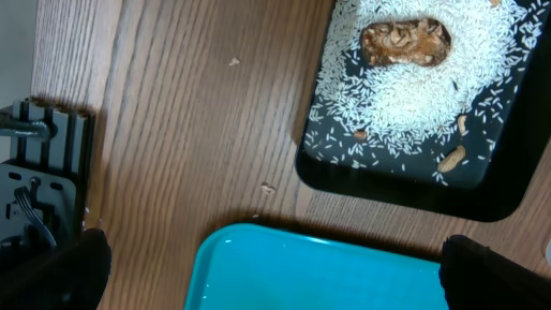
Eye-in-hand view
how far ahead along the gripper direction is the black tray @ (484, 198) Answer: In the pointing direction, the distance still to close between the jaws and the black tray is 176mm.
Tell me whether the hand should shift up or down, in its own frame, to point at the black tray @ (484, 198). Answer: In the gripper's own frame, the vertical direction toward the black tray @ (484, 198) is down.
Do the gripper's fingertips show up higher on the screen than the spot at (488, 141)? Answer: No.
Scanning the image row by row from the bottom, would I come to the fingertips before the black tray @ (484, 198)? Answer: Yes.
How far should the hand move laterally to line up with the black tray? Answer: The sideways correction needed to align the end effector with the black tray is 184mm to the right.
